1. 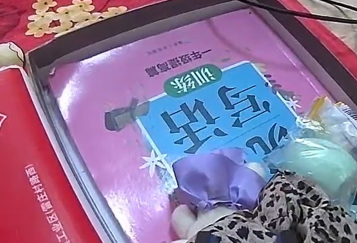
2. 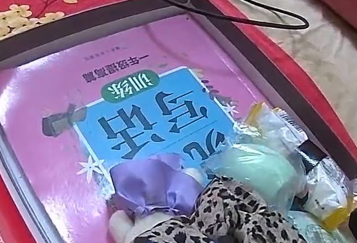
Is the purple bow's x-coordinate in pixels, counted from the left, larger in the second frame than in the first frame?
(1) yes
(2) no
2
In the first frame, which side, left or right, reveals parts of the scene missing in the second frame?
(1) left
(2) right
1
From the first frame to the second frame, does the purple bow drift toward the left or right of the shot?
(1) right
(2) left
2
